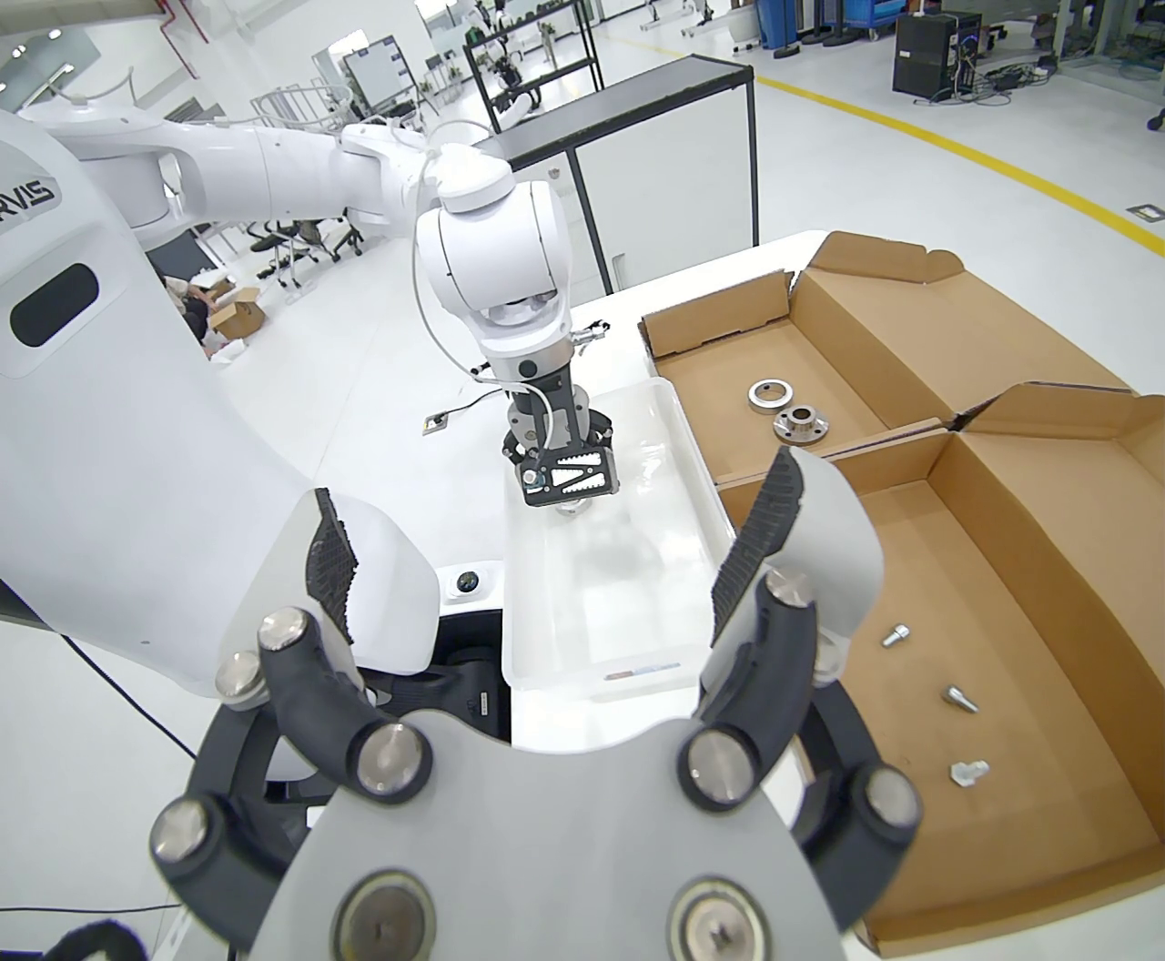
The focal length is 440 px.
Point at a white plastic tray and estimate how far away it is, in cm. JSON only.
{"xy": [608, 591], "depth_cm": 44.4}
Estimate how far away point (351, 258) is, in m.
4.42
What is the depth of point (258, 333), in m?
4.04
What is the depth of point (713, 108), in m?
0.82
